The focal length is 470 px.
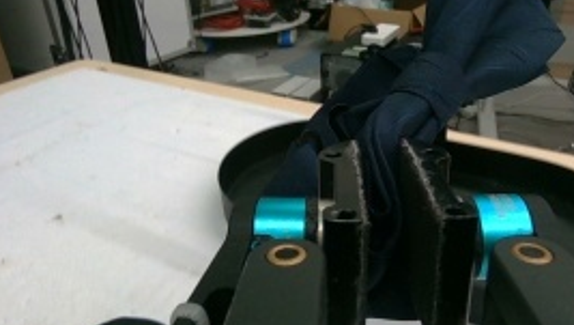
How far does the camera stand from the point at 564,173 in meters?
0.331

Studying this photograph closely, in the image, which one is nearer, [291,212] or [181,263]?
[291,212]

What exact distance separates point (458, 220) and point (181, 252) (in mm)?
271

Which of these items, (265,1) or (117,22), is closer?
(117,22)

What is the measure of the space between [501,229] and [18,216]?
1.243ft

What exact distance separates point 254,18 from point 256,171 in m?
2.655

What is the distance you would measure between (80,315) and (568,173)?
1.114 feet

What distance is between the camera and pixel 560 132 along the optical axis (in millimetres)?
1831

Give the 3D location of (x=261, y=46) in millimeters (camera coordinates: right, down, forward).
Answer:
(-153, -724, 2943)

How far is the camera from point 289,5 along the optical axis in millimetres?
3057

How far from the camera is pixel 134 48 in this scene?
1.465 m

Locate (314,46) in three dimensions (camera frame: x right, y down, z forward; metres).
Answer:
(0.180, -0.721, 2.901)

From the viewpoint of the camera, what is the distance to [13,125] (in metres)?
0.516

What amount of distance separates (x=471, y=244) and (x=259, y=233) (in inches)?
1.44

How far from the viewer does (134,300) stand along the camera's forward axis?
0.938 feet

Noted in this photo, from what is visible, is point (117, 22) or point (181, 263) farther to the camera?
point (117, 22)

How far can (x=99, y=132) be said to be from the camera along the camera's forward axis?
0.492 metres

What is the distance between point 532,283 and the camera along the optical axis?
0.193ft

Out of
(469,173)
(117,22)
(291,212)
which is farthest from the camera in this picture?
(117,22)

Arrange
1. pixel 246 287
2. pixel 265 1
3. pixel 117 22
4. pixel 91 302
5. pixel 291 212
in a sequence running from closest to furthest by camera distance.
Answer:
1. pixel 246 287
2. pixel 291 212
3. pixel 91 302
4. pixel 117 22
5. pixel 265 1

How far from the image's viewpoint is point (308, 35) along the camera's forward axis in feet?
10.141

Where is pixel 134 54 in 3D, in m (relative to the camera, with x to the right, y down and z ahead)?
(-0.461, -0.329, 1.475)
